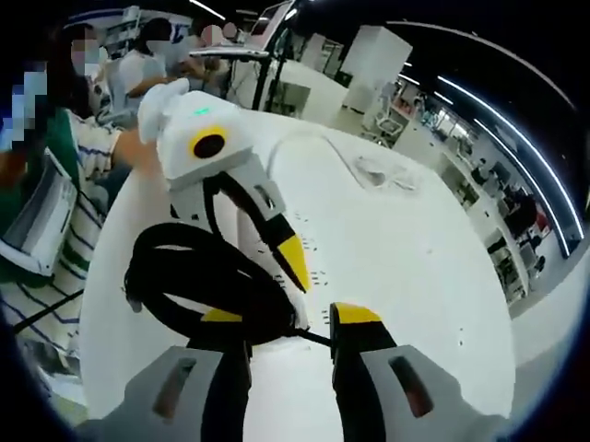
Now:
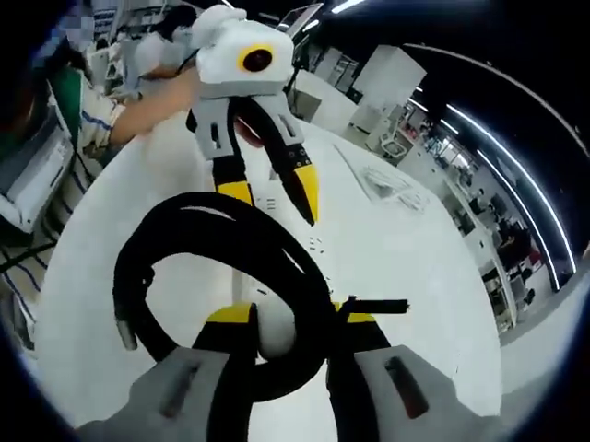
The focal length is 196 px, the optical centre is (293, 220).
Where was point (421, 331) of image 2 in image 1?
[421, 313]
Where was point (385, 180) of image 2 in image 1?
[377, 167]
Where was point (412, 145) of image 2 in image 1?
[408, 120]
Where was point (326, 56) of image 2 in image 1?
[310, 43]
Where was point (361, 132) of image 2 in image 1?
[356, 113]
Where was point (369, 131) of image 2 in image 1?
[363, 111]
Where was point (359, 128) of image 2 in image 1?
[353, 109]
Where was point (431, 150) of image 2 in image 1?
[428, 123]
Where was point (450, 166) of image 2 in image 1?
[449, 137]
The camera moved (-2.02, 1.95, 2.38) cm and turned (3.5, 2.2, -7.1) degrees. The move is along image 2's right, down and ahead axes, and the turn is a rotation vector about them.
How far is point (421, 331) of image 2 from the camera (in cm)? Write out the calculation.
In image 1: (421, 313)
Lens distortion: too large to triangulate
Estimated depth ≈ 22.1 cm
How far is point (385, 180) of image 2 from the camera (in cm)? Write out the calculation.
In image 1: (377, 167)
Lens distortion: too large to triangulate
Estimated depth ≈ 43.6 cm
